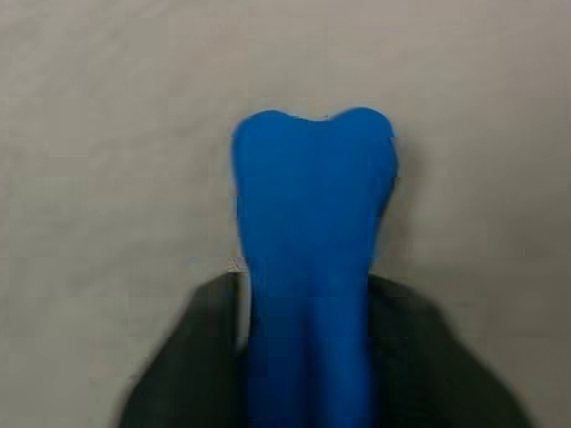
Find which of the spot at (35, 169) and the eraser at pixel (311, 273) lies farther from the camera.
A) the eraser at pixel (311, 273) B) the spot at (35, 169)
B)
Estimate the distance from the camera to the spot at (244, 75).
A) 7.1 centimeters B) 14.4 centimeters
B)
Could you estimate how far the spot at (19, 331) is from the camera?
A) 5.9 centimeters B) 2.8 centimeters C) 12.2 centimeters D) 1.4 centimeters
C)
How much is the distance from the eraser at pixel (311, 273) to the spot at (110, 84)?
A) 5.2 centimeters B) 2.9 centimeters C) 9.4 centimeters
C)
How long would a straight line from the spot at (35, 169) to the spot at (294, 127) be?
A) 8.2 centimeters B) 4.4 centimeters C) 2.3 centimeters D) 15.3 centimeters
A)
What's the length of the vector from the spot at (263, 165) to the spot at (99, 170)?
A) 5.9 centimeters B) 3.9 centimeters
A)
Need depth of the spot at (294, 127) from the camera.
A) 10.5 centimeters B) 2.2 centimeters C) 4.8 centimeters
A)
